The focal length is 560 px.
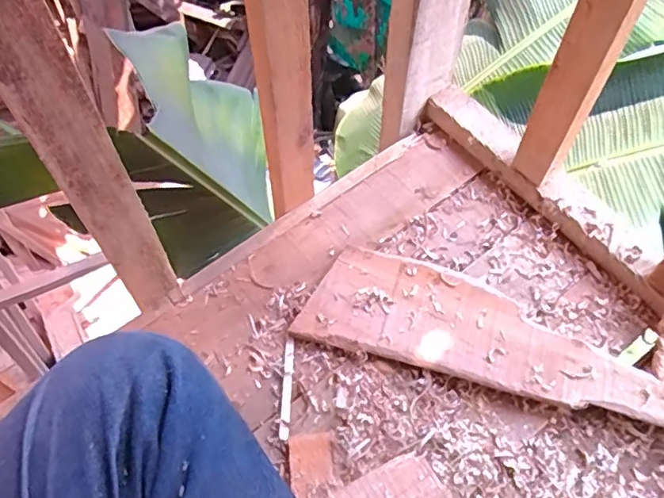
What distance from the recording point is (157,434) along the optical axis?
1.118 ft

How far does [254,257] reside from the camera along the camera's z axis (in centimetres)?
67.5

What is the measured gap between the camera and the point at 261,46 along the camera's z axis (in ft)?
1.66

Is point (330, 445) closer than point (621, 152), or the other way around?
point (330, 445)

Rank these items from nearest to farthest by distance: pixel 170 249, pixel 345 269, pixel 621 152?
1. pixel 345 269
2. pixel 170 249
3. pixel 621 152

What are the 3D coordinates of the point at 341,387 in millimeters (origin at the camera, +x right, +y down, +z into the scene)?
(10, 143, 586)

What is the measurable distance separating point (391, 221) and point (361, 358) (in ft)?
0.60

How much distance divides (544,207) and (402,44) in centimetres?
25.4

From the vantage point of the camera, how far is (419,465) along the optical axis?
392mm

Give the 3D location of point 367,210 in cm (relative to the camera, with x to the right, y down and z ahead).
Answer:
(4.4, -4.8, 70.1)

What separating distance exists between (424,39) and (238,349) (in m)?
0.41

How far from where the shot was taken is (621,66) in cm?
129.5

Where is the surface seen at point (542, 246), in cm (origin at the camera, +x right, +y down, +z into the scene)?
(24.9, -0.3, 66.9)

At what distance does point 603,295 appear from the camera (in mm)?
634

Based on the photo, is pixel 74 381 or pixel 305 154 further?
pixel 305 154

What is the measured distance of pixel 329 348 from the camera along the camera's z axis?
2.006 feet

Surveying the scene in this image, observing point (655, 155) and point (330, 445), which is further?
point (655, 155)

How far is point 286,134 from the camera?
60.4 centimetres

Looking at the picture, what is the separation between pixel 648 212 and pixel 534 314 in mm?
784

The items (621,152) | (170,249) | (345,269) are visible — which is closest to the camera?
(345,269)

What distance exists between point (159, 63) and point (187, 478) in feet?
2.51

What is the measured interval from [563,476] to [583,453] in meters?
0.03

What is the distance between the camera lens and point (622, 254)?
0.62 metres
